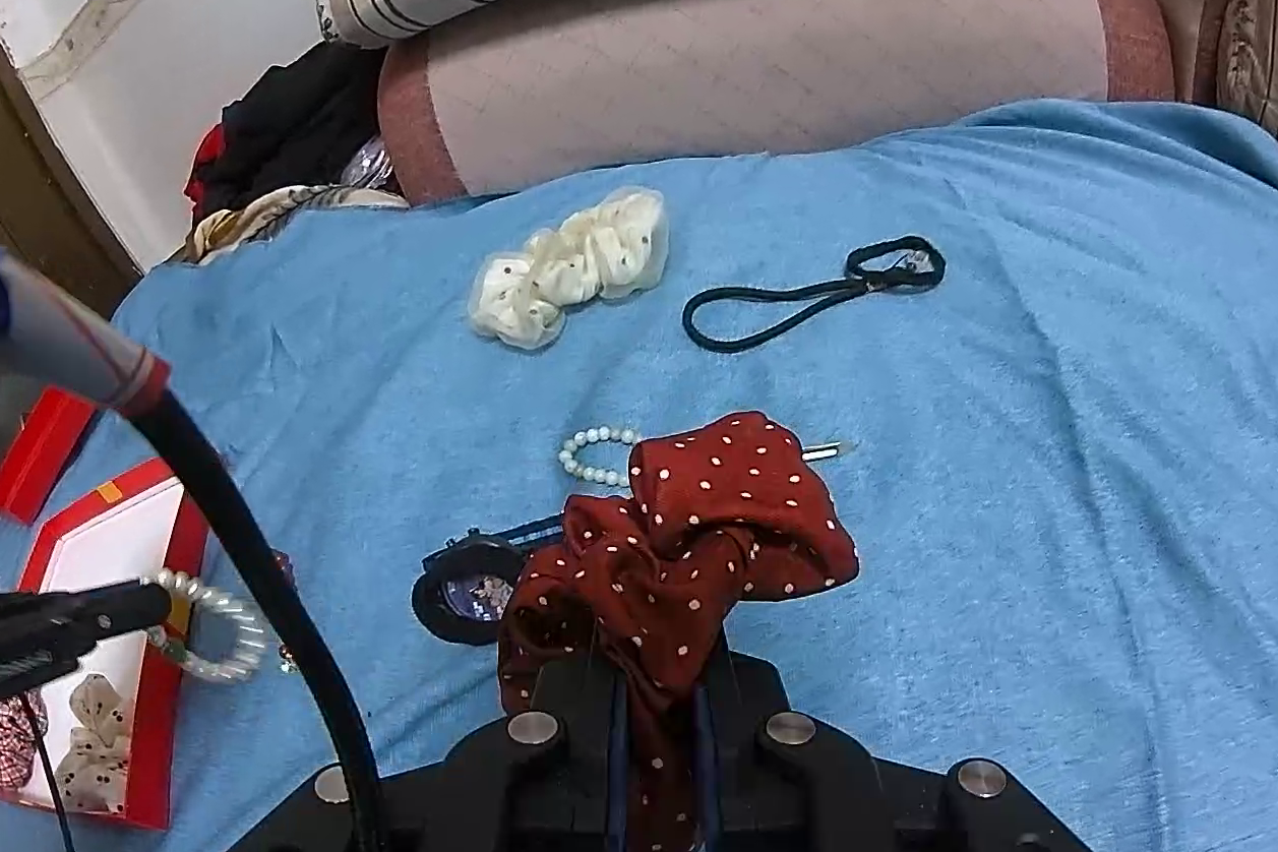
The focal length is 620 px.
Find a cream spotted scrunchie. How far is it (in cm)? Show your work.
Position in the image: (610, 252)
Edges: (472, 324), (666, 223)
Apparent size = √((666 − 472)² + (324 − 223)²) = 219 px
Actual size ≈ 12.3 cm
Depth = focal length × actual size ÷ apparent size = 620 × 12.3 ÷ 219 = 34.8 cm
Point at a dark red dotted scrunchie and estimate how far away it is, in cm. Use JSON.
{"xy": [723, 519], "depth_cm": 11.3}
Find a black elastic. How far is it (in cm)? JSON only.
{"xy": [921, 265], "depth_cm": 29.9}
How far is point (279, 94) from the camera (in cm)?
58.6
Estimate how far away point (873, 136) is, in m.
0.443
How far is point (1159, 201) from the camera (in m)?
0.284
